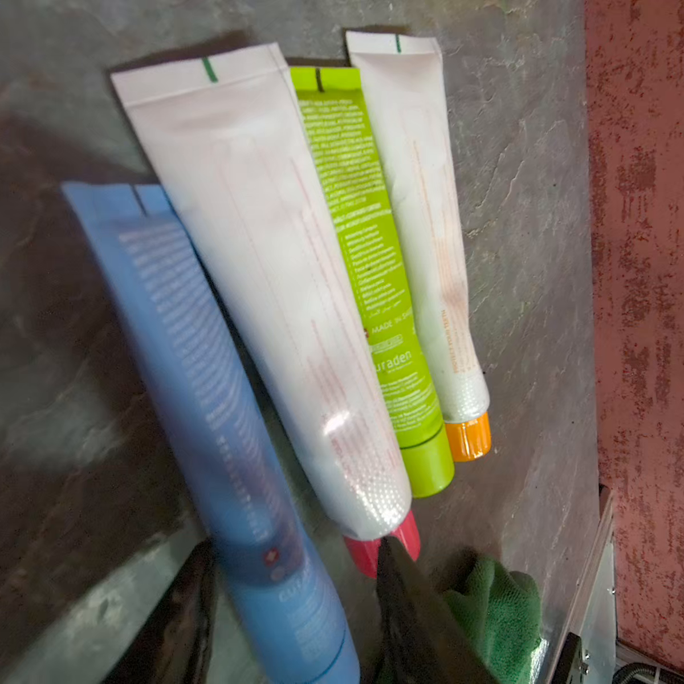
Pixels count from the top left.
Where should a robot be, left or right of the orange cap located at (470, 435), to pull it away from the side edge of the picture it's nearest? Left
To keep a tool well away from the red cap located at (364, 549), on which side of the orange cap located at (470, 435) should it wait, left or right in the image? Right
